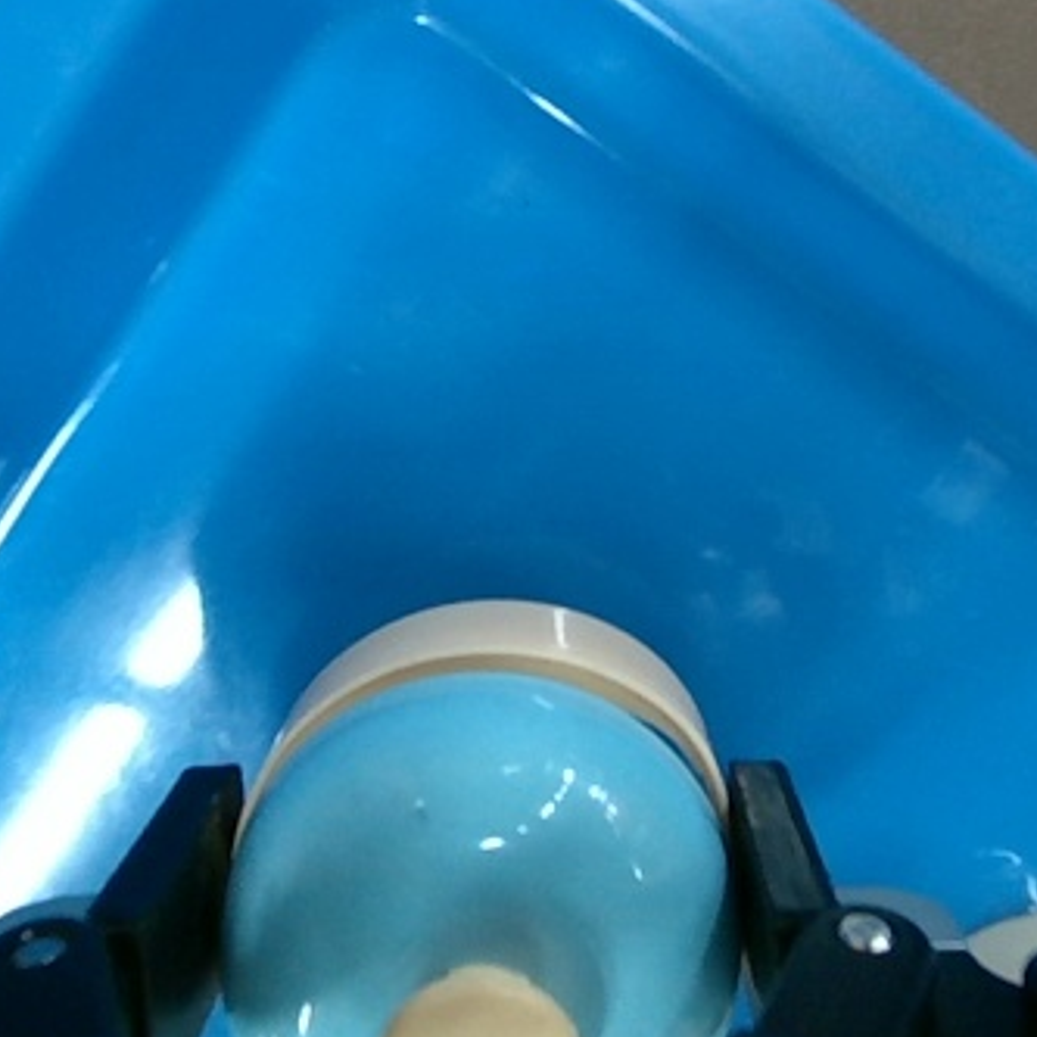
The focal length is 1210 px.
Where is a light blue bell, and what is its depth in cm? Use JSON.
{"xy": [484, 873], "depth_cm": 12.2}
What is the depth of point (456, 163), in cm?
15.5
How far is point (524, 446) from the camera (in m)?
0.161
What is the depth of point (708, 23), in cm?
12.3
